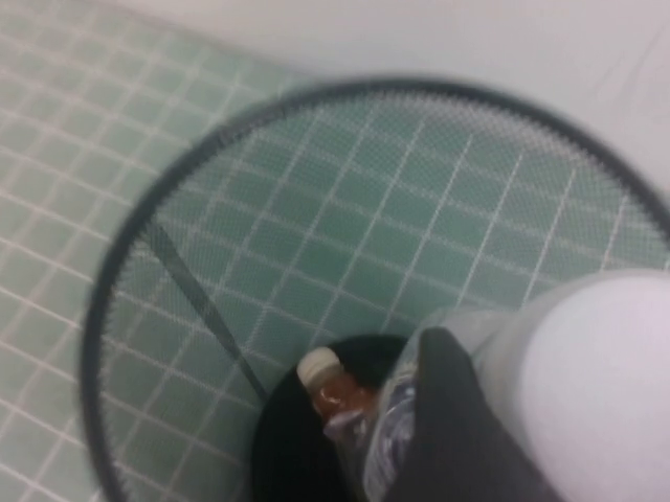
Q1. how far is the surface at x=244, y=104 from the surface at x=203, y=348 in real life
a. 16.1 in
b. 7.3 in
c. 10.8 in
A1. c

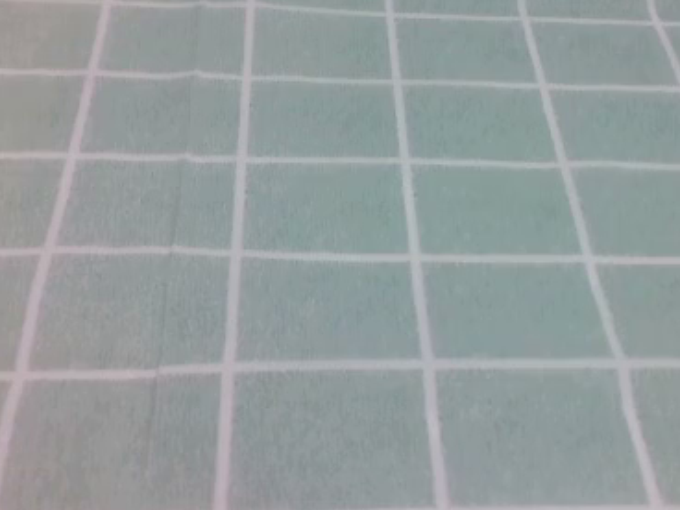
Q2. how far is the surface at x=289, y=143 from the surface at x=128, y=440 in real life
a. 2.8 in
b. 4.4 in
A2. b

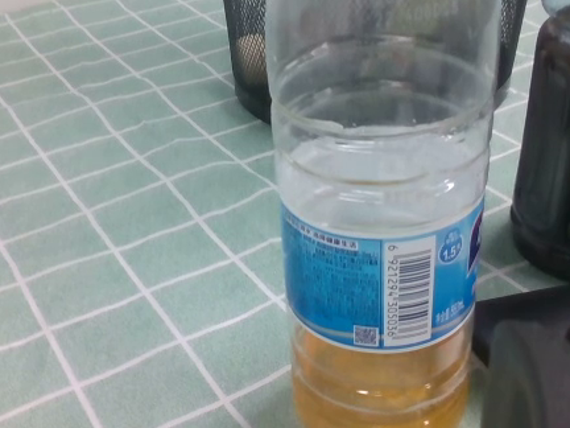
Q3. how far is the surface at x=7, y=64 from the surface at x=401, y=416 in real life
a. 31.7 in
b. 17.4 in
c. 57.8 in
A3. b

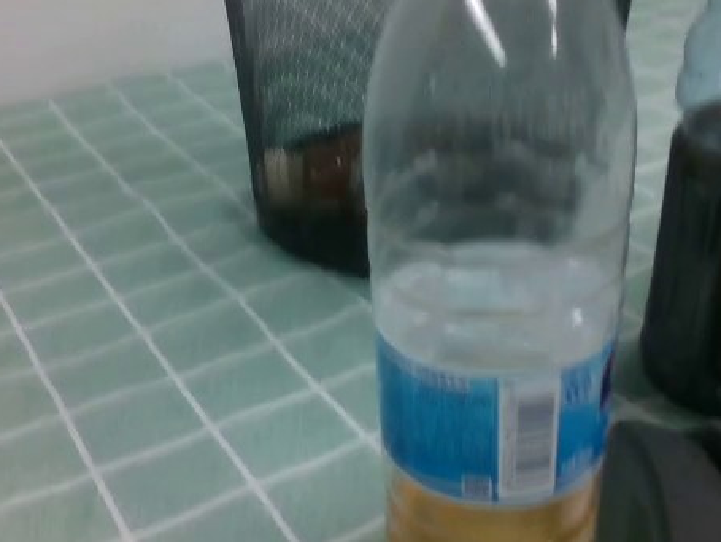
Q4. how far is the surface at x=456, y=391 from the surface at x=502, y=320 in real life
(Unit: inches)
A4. 0.8 in

